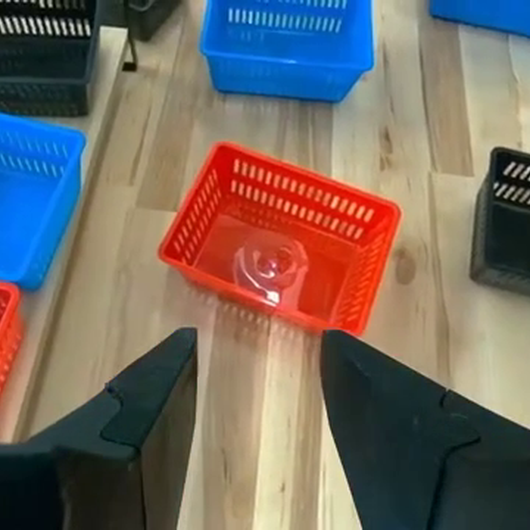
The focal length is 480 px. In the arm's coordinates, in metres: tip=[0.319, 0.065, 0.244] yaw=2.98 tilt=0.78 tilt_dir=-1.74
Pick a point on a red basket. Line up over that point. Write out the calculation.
Red basket: pixel (281, 258)
Spot straight below the gripper: (237, 446)
Error right in the image: about 0.040 m
Error up in the image: about 0.148 m
Image right, in the arm's axes = (cos(yaw), sin(yaw)) = (cos(2.98), sin(2.98)) = (-0.987, 0.161)
Image up, in the arm's axes = (-sin(yaw), cos(yaw)) = (-0.161, -0.987)
Move = error right * image right + error up * image up = 0.040 * (-0.987, 0.161) + 0.148 * (-0.161, -0.987) = (-0.063, -0.140) m
New position = tip + move = (0.319, 0.065) + (-0.063, -0.140) = (0.256, -0.075) m
Length of the move = sqrt((-0.063)^2 + (-0.140)^2) = 0.154 m
Lined up already (within 0.02 m)? 0.154 >= 0.02, so no
